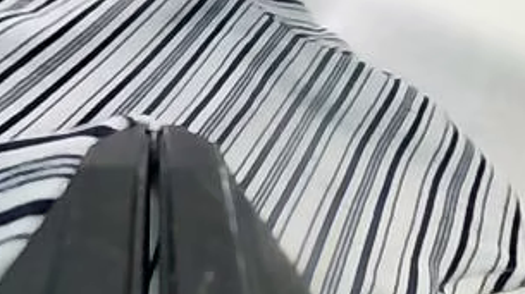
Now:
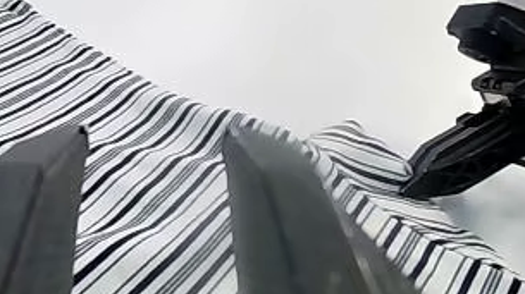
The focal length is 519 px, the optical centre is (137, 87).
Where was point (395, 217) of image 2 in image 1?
[267, 14]
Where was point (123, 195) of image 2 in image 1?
out of view
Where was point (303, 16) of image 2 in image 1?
out of view
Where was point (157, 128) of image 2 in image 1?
out of view
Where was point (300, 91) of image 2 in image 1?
out of view
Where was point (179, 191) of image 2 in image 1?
out of view
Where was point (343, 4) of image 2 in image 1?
out of view
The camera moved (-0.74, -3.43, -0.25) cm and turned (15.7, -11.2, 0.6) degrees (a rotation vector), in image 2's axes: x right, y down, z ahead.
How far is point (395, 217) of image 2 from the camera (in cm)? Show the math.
Match in image 1: (267, 14)
Lens distortion: small
Corrected for the turn = (267, 14) rotated by (-15.7, 11.2, -0.6) degrees = (382, 155)
Parallax in y = 155 - 217 = -62 px
Pixels from centre = 155 - 87 = 68 px
Depth = (focal length * move down - pixels from centre * move ahead) / parallax = (519 * (-3.43) - 68 * (-0.25)) / (-62) = (-1780.17 - (-17)) / (-62) = -1763.17 / (-62) = 28.4 cm
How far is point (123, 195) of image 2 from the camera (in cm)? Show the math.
Match in image 1: out of view, so can't triangulate
Depth: about 26.0 cm
